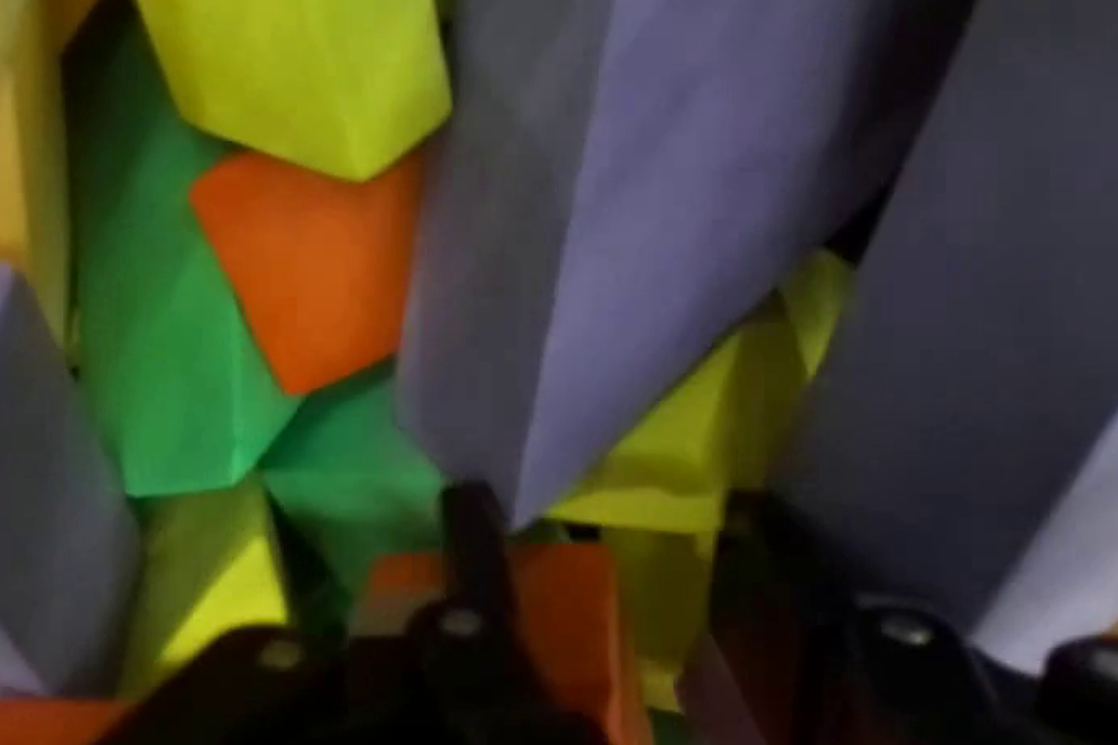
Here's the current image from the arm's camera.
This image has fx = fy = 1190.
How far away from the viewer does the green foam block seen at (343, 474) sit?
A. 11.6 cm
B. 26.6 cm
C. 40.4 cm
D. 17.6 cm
D
